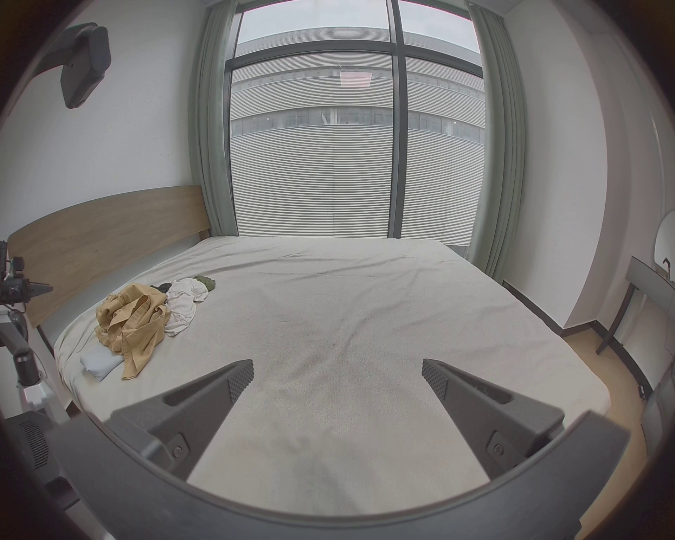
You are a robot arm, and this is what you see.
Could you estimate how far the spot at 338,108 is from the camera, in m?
1.134m
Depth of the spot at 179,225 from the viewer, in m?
1.065m
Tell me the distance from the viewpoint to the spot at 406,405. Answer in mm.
276mm
